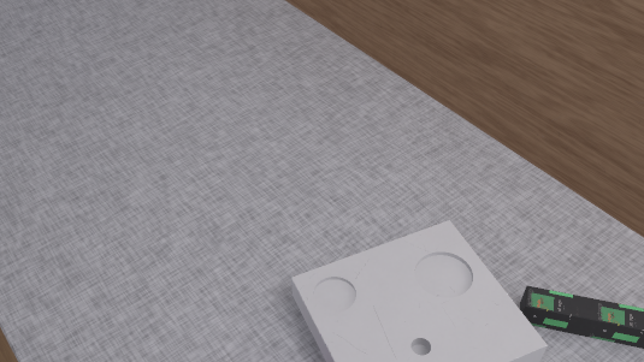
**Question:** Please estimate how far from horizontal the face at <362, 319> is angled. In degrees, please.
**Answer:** 0

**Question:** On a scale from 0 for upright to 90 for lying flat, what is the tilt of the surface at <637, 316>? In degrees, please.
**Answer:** 90

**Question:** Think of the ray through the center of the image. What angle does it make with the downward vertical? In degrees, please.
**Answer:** 45

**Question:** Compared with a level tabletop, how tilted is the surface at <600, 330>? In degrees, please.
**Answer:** 90

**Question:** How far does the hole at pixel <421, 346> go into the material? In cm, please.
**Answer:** 1.0

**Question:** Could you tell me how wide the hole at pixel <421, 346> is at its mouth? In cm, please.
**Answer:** 1.5

